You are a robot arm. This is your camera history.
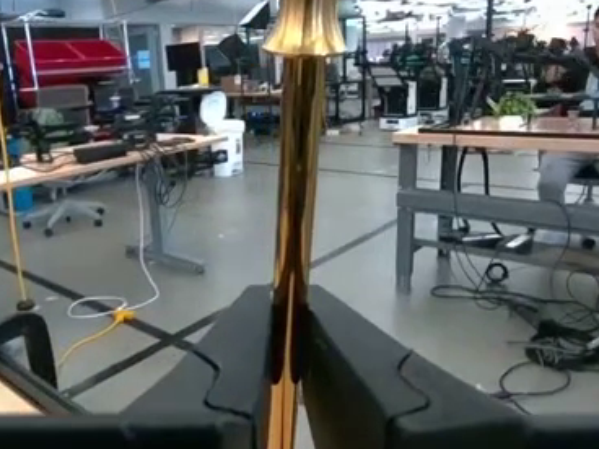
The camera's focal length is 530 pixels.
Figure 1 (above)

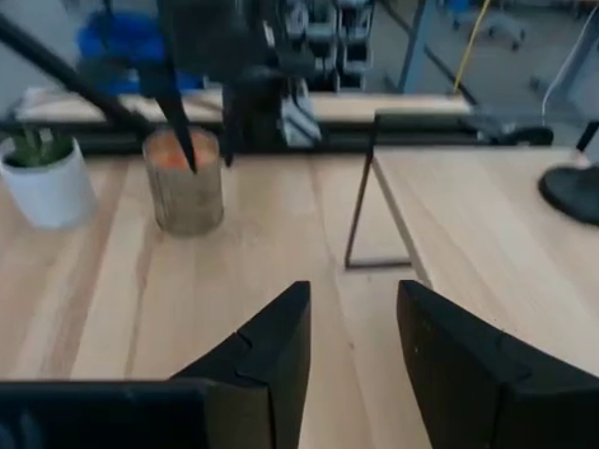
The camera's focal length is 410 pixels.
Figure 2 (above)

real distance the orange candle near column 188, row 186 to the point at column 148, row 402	1.3ft.
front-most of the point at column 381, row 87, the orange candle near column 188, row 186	The orange candle near column 188, row 186.
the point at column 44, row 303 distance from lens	1.3ft.
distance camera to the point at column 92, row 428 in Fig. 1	0.1ft.
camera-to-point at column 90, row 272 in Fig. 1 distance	9.9ft.
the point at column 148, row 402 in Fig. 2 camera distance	0.1ft.
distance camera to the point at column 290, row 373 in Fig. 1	0.3ft.
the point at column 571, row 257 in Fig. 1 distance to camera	8.4ft.
